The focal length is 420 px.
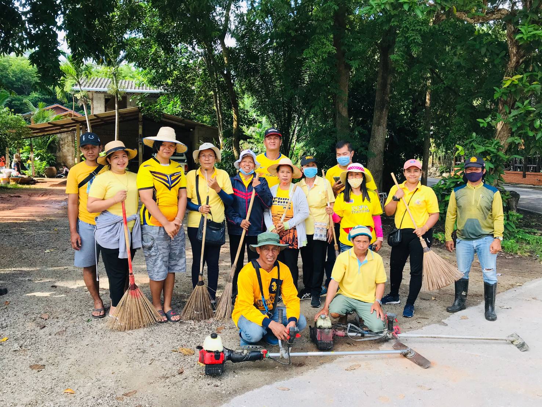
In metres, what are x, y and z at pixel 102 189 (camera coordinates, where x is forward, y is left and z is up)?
(4.12, 1.65, 0.13)

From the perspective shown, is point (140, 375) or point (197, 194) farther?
point (197, 194)

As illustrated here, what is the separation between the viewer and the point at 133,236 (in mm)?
4316

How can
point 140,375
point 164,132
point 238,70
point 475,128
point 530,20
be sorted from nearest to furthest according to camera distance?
point 140,375, point 164,132, point 530,20, point 475,128, point 238,70

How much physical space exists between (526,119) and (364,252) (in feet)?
19.0

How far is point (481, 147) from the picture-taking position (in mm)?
8047

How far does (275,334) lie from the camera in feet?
11.5

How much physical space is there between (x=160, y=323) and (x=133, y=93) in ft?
72.4

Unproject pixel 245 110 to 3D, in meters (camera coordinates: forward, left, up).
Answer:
(16.83, 1.03, 3.71)

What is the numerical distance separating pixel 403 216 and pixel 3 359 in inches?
164

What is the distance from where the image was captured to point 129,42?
13.2 meters

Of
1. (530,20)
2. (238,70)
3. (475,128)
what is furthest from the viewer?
(238,70)

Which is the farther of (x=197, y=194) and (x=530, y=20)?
(x=530, y=20)

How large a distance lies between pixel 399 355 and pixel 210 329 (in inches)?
72.4

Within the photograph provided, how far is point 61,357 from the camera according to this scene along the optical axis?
3.64m

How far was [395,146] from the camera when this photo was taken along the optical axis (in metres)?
12.3

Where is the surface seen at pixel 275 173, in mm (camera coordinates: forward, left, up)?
(5004, -57, 361)

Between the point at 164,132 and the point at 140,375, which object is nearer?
the point at 140,375

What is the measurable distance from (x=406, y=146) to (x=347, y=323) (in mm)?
9137

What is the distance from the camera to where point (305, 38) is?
398 inches

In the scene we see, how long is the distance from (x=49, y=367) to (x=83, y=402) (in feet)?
2.25

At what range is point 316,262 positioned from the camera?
500 centimetres

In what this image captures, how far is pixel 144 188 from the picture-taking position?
417 cm
